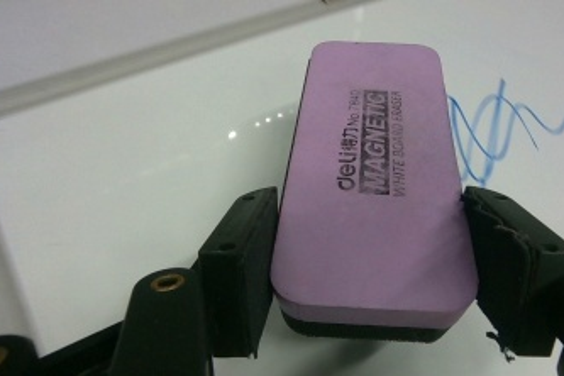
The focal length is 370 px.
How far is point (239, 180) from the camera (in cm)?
15.9
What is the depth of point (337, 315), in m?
0.082
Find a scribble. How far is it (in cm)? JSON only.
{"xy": [493, 148], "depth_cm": 18.7}
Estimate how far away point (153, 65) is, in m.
0.192
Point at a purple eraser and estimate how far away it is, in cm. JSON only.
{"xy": [373, 263], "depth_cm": 8.4}
